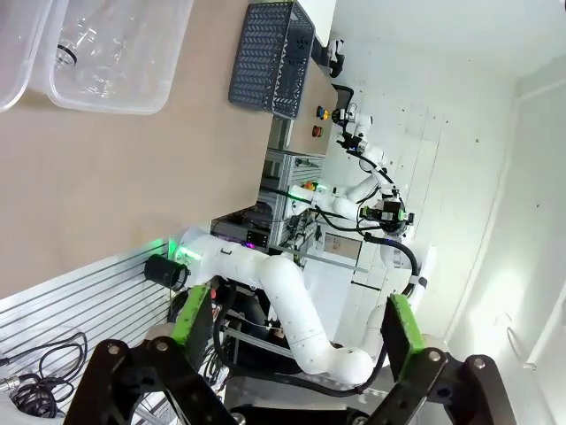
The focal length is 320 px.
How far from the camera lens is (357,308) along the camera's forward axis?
349.5 cm

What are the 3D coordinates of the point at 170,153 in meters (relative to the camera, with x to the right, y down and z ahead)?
(-0.232, -0.131, 0.625)

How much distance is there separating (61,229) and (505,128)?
152.78 inches

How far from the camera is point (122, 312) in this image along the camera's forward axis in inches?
31.00

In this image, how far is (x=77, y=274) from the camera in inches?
24.05

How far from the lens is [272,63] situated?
708 mm

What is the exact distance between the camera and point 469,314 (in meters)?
3.066

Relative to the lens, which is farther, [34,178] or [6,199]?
[34,178]

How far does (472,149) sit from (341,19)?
2.033 m

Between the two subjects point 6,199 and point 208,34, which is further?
point 208,34

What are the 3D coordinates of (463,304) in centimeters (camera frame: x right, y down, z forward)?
(210.4, 101.0, 323.8)

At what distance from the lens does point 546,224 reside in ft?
6.772

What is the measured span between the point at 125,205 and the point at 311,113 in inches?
69.74

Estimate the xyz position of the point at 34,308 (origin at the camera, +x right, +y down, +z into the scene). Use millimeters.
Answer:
(-509, 187, 499)

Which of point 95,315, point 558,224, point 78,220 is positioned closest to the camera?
point 78,220

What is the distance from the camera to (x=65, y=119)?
36.5cm

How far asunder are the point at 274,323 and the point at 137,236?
176.9 cm

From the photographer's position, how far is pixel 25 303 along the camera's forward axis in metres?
0.472

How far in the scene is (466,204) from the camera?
3.132 meters

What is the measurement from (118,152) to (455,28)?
134.88 inches

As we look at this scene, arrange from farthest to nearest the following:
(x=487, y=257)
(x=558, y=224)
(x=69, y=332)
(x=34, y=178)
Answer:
1. (x=487, y=257)
2. (x=558, y=224)
3. (x=69, y=332)
4. (x=34, y=178)

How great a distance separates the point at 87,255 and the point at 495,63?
3920 mm

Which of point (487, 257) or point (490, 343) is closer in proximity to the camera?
point (490, 343)
